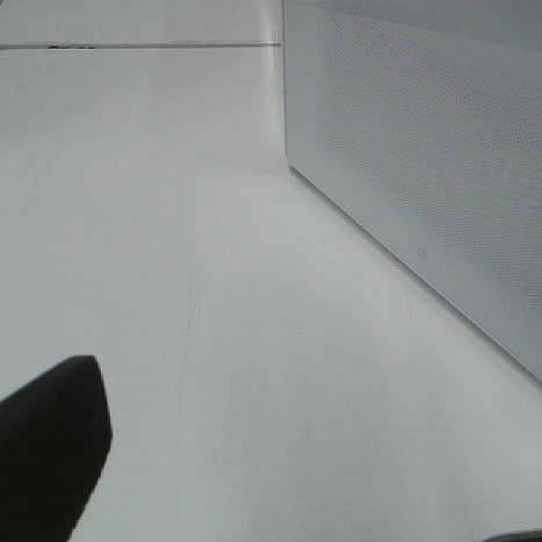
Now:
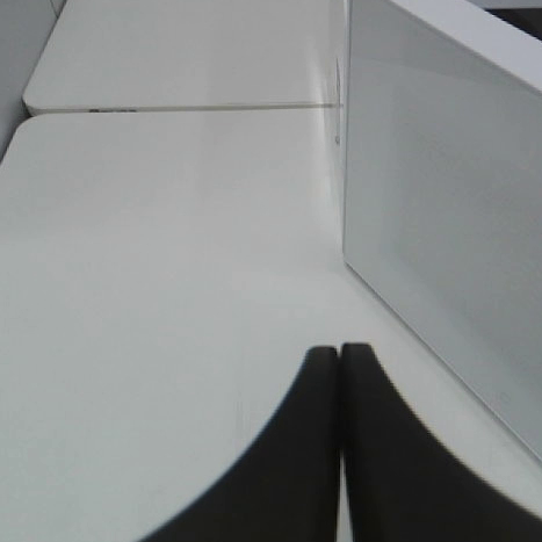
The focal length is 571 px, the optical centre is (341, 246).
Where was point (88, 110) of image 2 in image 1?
[48, 47]
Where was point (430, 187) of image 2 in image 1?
[351, 60]
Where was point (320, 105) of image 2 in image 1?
[270, 44]
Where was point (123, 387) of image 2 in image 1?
[81, 263]
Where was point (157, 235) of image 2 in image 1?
[113, 146]
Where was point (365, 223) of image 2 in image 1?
[302, 118]
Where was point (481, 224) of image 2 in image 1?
[392, 84]
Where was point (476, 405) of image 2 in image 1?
[401, 273]
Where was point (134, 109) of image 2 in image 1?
[92, 46]
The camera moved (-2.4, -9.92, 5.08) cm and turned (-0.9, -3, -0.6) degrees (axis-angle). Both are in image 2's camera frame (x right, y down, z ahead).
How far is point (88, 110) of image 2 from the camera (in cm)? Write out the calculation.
In image 1: (48, 47)
Lens distortion: small
Without the rotation = (48, 47) rotated by (0.9, 3, 0.6) degrees = (85, 39)
Shift in y = 39 - 110 = -71 px
Pixels from centre = 39 - 246 = -207 px
Depth = (focal length * move down - pixels from centre * move ahead) / shift = (571 * (-9.92) - (-207) * 5.08) / (-71) = (-5664.32 - (-1051.56)) / (-71) = -4612.76 / (-71) = 65.0 cm
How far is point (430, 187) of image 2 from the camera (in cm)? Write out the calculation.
In image 1: (351, 60)
Lens distortion: small
Without the rotation = (351, 60) rotated by (0.9, 3, 0.6) degrees = (383, 50)
Shift in y = 50 - 187 = -137 px
Pixels from centre = 50 - 246 = -196 px
Depth = (focal length * move down - pixels from centre * move ahead) / shift = (571 * (-9.92) - (-196) * 5.08) / (-137) = (-5664.32 - (-995.68)) / (-137) = -4668.64 / (-137) = 34.1 cm
